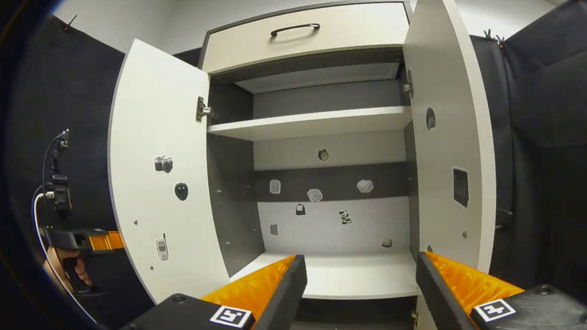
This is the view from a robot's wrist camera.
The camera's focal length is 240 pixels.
- the surface at (x=543, y=105) depth (from camera): 49 cm.
- the surface at (x=257, y=112) observed depth: 79 cm.
- nearer to lens (the surface at (x=453, y=25) / the surface at (x=389, y=9)): The surface at (x=453, y=25).
